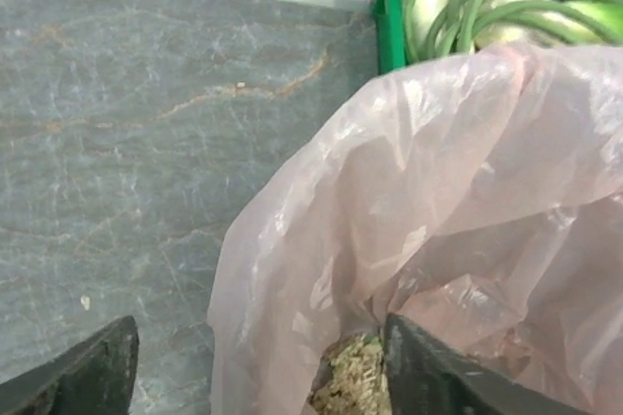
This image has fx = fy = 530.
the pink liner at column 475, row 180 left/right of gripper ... Right.
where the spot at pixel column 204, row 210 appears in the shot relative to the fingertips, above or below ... Above.
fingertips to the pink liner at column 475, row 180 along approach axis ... 77 millimetres.
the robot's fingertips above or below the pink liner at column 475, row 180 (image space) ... Below.
